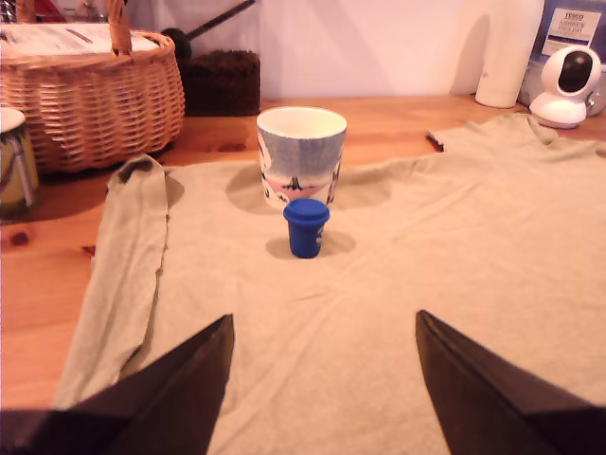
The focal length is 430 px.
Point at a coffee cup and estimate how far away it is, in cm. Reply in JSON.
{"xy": [302, 157], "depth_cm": 36.5}
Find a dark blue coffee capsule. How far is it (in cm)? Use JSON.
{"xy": [305, 227], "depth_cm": 32.0}
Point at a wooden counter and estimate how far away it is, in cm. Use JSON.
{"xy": [38, 275], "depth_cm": 31.1}
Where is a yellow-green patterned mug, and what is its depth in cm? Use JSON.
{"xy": [14, 166], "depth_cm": 35.1}
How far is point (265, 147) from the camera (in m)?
0.38
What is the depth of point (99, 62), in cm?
39.0
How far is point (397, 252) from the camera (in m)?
0.35
